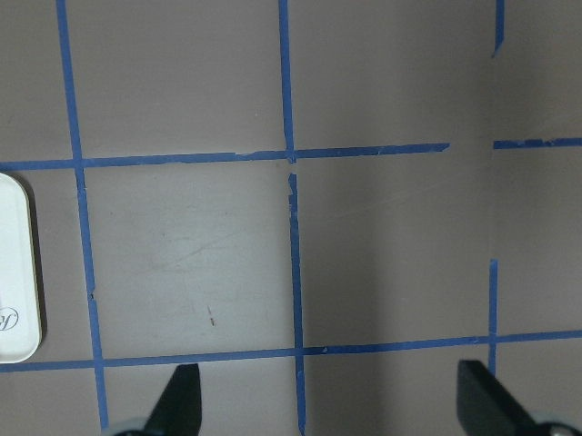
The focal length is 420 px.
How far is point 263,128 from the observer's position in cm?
48.0

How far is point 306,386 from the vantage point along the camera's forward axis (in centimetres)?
52.4

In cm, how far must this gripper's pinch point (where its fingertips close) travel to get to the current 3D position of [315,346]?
37.1

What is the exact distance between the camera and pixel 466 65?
48.0cm

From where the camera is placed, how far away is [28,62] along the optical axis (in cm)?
46.0

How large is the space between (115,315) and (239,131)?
0.868 ft

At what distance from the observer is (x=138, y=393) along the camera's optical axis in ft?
1.692

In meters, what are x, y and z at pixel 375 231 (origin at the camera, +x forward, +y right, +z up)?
(0.501, 0.095, -0.017)

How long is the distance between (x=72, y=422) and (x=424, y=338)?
1.468 feet

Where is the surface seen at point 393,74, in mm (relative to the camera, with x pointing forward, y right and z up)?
(478, 112, 162)

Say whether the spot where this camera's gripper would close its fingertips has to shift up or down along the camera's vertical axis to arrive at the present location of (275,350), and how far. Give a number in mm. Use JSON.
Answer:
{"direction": "down", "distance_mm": 105}

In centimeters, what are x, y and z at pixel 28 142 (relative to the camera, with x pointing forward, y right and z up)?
(47.1, -29.9, 8.5)

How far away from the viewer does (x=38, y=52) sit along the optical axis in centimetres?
45.9

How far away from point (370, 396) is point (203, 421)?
21.2 centimetres

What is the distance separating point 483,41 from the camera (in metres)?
0.477

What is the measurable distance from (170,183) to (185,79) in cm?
11.8

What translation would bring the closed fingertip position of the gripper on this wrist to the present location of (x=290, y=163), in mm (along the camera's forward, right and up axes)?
(326, -17, 121)

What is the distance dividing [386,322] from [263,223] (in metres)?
0.193

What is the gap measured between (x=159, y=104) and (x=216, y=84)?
68 mm

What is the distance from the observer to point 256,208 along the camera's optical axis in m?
0.492

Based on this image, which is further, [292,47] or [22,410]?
[22,410]

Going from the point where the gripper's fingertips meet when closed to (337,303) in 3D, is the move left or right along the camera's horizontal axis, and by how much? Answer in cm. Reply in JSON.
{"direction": "right", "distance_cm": 4.0}

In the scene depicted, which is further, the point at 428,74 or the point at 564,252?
the point at 564,252

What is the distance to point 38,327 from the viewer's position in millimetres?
491

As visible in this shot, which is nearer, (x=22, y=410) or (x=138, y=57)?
(x=138, y=57)
